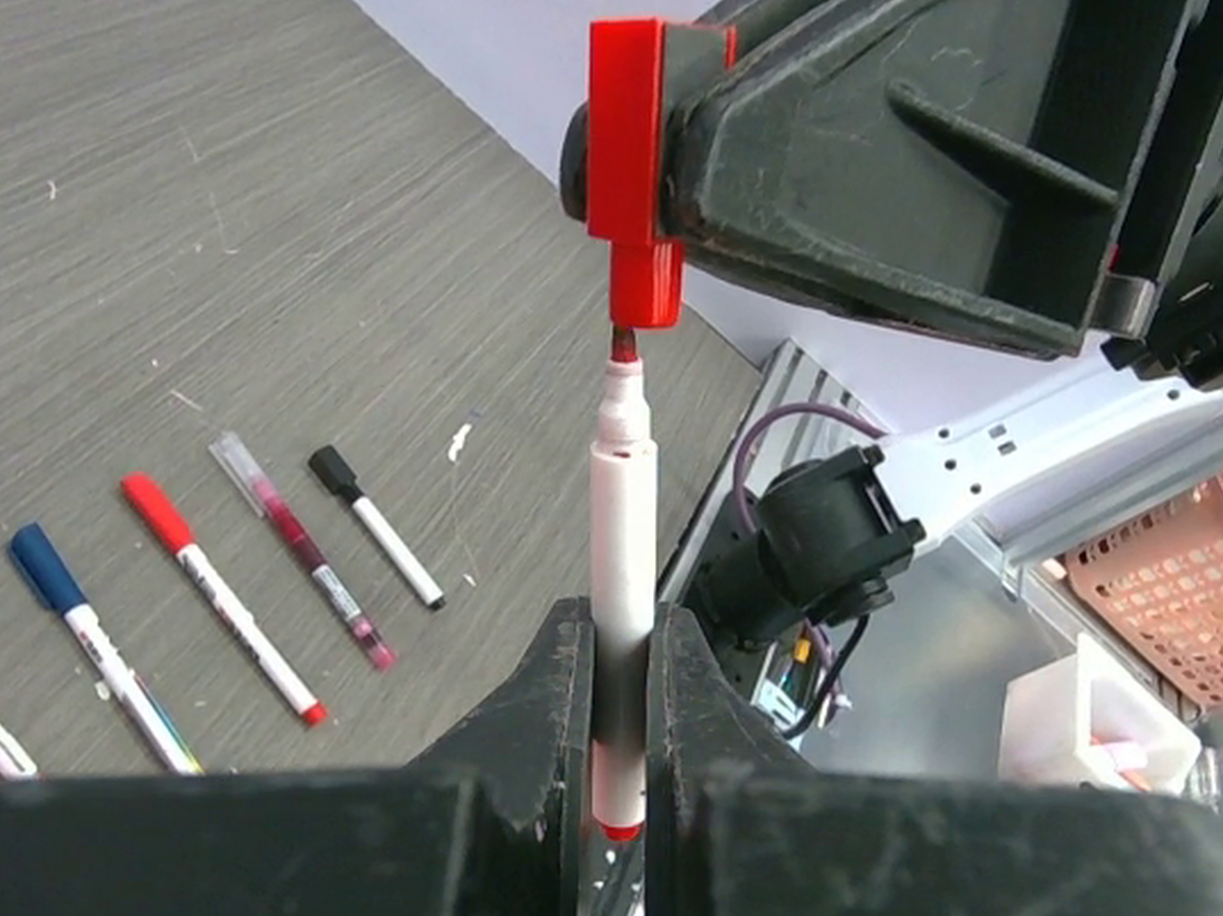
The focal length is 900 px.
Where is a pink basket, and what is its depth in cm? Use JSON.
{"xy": [1185, 579], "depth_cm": 79.9}
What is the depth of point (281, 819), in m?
0.034
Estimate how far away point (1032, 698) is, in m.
0.687
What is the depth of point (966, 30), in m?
0.120
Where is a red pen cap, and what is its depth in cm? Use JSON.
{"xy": [158, 511], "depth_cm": 40.5}
